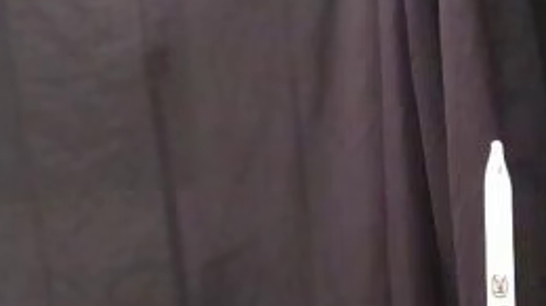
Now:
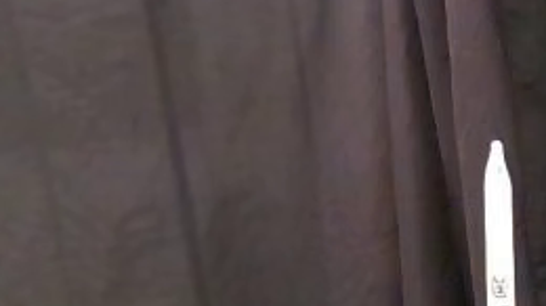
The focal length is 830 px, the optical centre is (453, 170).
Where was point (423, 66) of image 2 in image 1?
[419, 140]
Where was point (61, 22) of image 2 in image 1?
[63, 86]
